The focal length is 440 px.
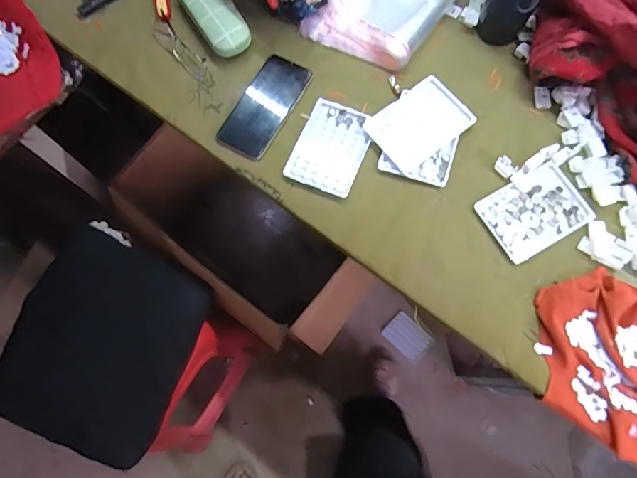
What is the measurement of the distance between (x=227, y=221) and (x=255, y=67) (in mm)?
527

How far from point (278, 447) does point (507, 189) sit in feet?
3.206

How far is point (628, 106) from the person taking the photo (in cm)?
58.9

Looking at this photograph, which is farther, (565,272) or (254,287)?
(254,287)

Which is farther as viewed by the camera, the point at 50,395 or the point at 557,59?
the point at 50,395

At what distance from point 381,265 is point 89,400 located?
60.8 cm

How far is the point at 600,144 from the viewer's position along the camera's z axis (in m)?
0.605

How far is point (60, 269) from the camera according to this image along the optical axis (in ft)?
2.752

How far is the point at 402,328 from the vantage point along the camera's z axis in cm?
127.5

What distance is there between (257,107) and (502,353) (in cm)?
47.2

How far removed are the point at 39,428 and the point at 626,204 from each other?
101.7 cm

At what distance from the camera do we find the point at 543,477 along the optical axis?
1.160 metres

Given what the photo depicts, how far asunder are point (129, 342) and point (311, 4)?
25.92 inches

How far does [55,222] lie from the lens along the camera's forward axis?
4.971 ft

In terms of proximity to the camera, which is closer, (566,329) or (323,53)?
(566,329)

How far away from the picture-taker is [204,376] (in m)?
1.076

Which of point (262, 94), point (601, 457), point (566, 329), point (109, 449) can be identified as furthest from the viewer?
point (601, 457)

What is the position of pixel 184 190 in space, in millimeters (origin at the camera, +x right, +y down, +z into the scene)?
(-313, -111, 1019)

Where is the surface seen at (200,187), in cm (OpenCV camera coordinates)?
(-28.1, -12.2, 104.2)

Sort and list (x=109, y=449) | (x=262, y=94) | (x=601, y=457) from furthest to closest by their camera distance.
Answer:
(x=601, y=457)
(x=109, y=449)
(x=262, y=94)

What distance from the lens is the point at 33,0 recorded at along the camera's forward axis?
28.53 inches

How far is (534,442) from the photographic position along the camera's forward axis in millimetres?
1195

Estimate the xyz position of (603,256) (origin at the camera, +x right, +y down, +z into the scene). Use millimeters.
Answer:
(363, 23, 554)
